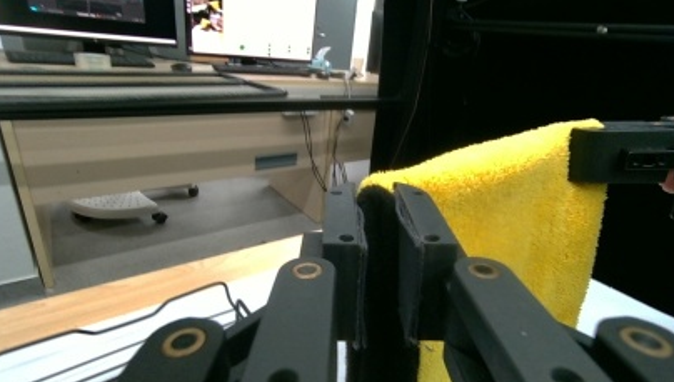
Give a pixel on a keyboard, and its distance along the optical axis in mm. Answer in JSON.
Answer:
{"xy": [259, 69], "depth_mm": 1659}

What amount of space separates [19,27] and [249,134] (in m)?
0.853

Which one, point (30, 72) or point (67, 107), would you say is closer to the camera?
point (67, 107)

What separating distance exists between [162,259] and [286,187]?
32.26 inches

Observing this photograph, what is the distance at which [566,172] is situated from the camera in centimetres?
16.4

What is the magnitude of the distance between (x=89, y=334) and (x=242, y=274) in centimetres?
18.7

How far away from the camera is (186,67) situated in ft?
4.521

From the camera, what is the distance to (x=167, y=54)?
1594 mm

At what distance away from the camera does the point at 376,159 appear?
1669 mm

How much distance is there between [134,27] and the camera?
4.778 feet

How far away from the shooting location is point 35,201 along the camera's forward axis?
1161mm

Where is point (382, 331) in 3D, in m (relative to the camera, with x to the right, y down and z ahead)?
(0.012, 0.035, 0.091)

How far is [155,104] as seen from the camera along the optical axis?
976 millimetres

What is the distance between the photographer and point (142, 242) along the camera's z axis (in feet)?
5.201

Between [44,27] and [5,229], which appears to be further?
[44,27]

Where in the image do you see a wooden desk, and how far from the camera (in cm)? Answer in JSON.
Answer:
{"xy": [152, 144], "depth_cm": 131.6}

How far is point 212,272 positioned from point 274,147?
1.147m

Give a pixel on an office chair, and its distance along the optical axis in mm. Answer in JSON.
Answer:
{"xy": [122, 204], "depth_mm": 1635}

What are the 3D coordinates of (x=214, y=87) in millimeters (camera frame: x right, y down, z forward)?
(-443, -374, 1307)

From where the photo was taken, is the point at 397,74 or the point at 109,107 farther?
the point at 397,74
